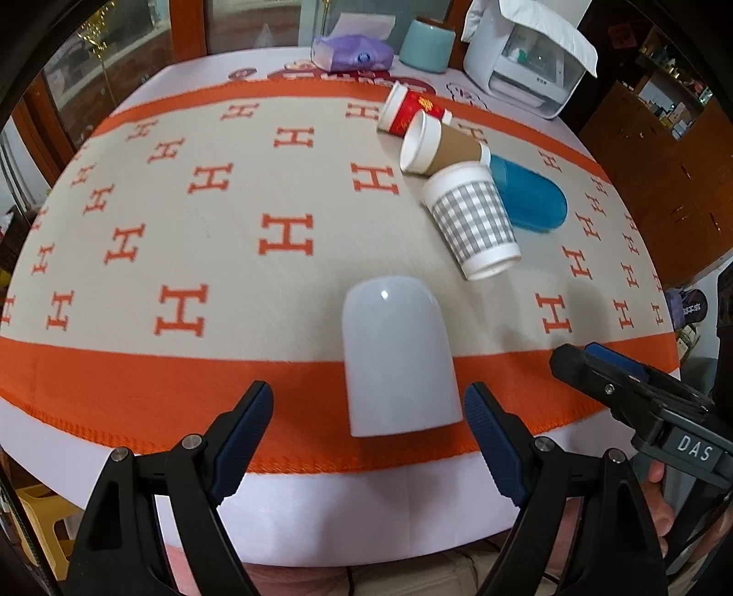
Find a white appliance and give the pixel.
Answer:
(527, 60)

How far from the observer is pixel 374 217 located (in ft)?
0.809

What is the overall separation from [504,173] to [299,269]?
0.214 meters

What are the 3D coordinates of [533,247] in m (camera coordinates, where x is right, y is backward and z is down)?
(0.191, -0.273, -0.072)

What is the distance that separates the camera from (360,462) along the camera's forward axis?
16.9cm

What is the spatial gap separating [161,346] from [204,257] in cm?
8.1

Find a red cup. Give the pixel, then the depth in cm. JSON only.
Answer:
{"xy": [410, 113], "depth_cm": 25.8}

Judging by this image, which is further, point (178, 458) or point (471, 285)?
point (471, 285)

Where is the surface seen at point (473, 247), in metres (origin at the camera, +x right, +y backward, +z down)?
(0.083, -0.201, -0.049)

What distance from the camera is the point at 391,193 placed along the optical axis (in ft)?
0.859

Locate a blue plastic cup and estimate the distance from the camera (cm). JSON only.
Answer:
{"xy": [529, 200], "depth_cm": 24.0}

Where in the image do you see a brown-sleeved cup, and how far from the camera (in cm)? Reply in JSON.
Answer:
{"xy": [442, 147], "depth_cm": 23.1}

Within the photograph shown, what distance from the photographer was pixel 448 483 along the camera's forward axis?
17.2 centimetres

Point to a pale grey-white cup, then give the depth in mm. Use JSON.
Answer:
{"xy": [397, 358], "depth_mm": 144}

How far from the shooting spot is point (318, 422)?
17.5cm

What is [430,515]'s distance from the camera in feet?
0.528

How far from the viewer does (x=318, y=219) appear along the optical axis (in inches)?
9.26

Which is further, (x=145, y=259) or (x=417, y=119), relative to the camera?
(x=417, y=119)

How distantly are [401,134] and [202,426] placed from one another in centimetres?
36.0

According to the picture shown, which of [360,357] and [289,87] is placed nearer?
[360,357]

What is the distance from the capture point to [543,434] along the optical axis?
0.196 meters

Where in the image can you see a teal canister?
(429, 46)

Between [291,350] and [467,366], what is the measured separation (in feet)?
0.438
